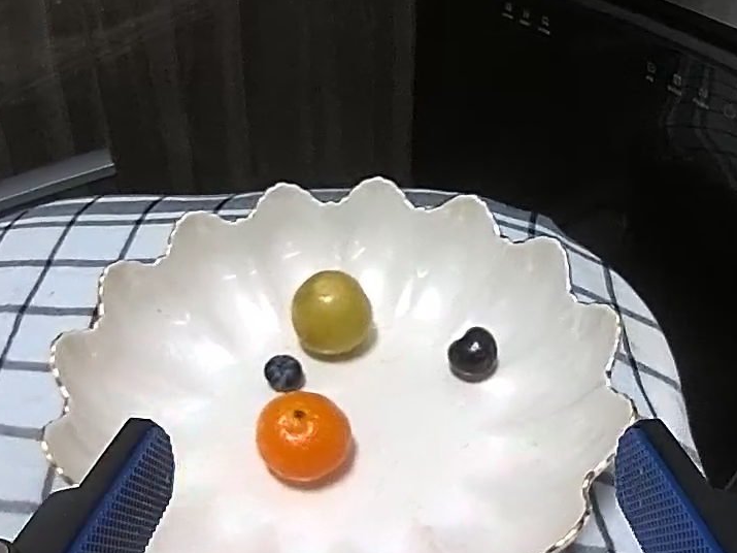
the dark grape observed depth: 35.4 cm
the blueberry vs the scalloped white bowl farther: the blueberry
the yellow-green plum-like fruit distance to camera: 36.1 cm
